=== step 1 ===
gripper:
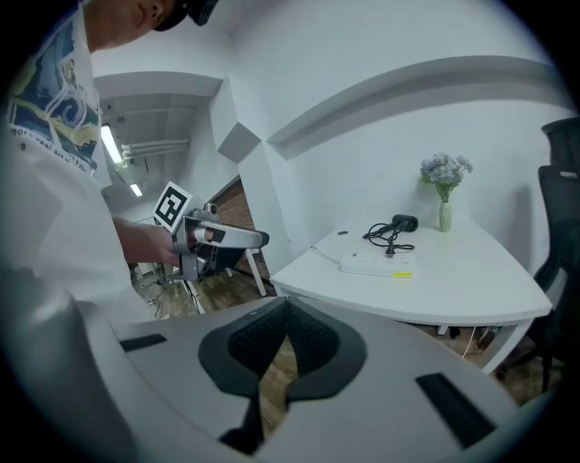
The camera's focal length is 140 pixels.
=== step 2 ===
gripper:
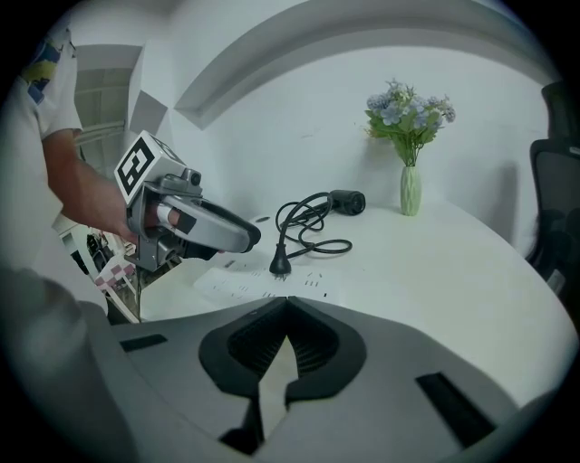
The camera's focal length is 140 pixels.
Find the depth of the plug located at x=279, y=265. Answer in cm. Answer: Estimated at 16.6 centimetres.
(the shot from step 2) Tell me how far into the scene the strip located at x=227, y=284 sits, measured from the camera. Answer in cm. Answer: Somewhere near 18.5 centimetres.
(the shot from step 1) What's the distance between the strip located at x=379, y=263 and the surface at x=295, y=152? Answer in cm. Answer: Just about 92.3 centimetres.
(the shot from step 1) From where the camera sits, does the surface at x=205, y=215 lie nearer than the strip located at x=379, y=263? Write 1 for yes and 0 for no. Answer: 1
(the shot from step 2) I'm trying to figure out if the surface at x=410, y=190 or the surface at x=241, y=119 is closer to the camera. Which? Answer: The surface at x=410, y=190 is closer.
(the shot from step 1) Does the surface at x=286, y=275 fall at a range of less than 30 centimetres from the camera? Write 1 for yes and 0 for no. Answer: 0
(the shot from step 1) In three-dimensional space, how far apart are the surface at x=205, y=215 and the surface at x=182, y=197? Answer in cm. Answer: The distance is about 5.1 centimetres.
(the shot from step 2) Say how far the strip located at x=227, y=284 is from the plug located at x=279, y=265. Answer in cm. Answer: Roughly 9.0 centimetres in a straight line.
